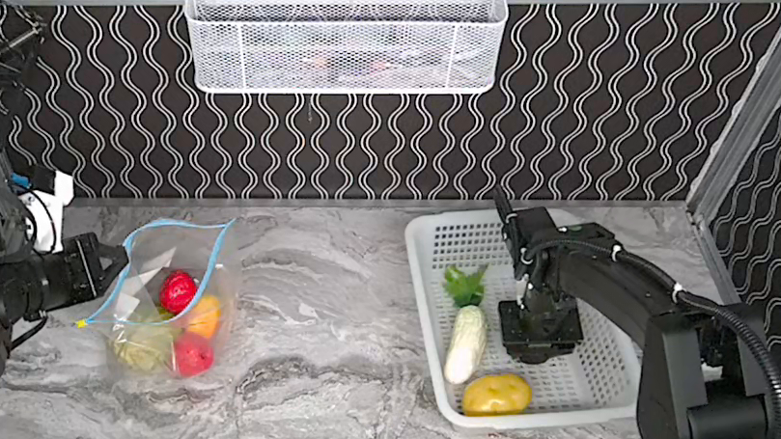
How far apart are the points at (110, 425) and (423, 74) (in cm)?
62.2
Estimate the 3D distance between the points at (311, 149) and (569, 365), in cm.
52.8
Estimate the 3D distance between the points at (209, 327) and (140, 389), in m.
0.128
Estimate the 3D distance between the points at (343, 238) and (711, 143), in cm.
61.7
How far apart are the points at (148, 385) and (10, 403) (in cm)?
18.9
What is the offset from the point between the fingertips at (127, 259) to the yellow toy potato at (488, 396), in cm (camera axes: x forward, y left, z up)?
11.7, -43.7, -17.4
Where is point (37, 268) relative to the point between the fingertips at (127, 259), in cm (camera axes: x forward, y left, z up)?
-12.1, 5.5, -1.3
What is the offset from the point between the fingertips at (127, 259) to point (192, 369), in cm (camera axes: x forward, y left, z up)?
14.6, -4.7, -14.3
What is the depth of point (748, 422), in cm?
58.9
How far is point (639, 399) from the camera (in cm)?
63.2
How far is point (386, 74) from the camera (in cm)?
91.8
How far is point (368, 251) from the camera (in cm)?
116.9
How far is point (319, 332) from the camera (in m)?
1.068
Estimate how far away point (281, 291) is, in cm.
111.2
